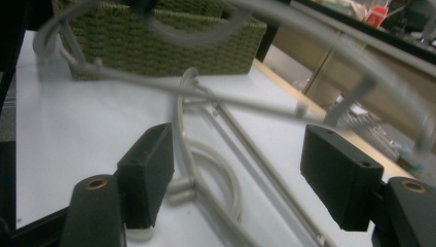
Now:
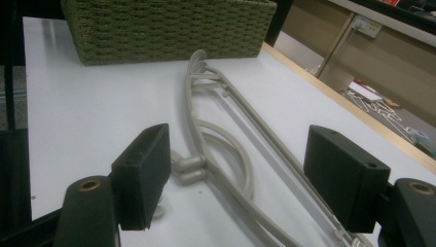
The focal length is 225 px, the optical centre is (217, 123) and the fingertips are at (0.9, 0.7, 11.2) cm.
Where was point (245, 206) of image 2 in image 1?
[231, 228]
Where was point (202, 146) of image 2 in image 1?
[191, 166]
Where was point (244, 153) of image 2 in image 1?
[232, 173]
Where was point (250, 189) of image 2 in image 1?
[237, 210]
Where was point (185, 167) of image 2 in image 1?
[175, 188]
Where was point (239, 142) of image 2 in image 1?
[227, 162]
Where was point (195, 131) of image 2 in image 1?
[185, 150]
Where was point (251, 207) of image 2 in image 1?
[237, 228]
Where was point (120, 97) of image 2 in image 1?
[111, 113]
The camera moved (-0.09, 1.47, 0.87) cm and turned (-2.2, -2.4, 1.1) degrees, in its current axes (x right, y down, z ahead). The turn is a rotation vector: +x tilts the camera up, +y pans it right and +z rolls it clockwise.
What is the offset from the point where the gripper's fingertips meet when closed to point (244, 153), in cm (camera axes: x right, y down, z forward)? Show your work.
Match in image 1: (232, 173)
Lens distortion: small
With the camera's turn undone = (232, 173) rotated by (2.2, 2.4, -1.1) degrees = (242, 164)
Disparity in y = 164 − 153 = 11 px
Pixels from centre = 164 − 123 = 41 px
Depth = (focal length × move down − pixels from centre × move ahead) ÷ disparity = (225 × 1.47 − 41 × 0.87) ÷ 11 = (330.75 − 35.67) ÷ 11 = 295.08 ÷ 11 = 26.8 cm
Right of the camera = (x − centre x) × depth ÷ focal length = (244 − 217) × 26.8 ÷ 225 = 3.2 cm
Down from the camera = (y − centre y) × depth ÷ focal length = (153 − 123) × 26.8 ÷ 225 = 3.6 cm
From the fingertips = (right, down, depth) − fingertips = (3.2, 3.6, 26.8) − (0.9, 0.7, 11.2) = (2.3, 2.9, 15.6) cm
Between the fingers? no
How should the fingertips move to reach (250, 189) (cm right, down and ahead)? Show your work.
Match in image 1: (237, 210)
Lens distortion: small
With the camera's turn undone = (237, 210) rotated by (2.2, 2.4, -1.1) degrees = (248, 200)
Disparity in y = 200 − 189 = 11 px
Pixels from centre = 200 − 123 = 77 px
Depth = (focal length × move down − pixels from centre × move ahead) ÷ disparity = (225 × 1.47 − 77 × 0.87) ÷ 11 = (330.75 − 66.99) ÷ 11 = 263.76 ÷ 11 = 24.0 cm
Right of the camera = (x − centre x) × depth ÷ focal length = (250 − 217) × 24.0 ÷ 225 = 3.5 cm
Down from the camera = (y − centre y) × depth ÷ focal length = (189 − 123) × 24.0 ÷ 225 = 7.0 cm
From the fingertips = (right, down, depth) − fingertips = (3.5, 7.0, 24.0) − (0.9, 0.7, 11.2) = (2.6, 6.3, 12.8) cm
Between the fingers? no
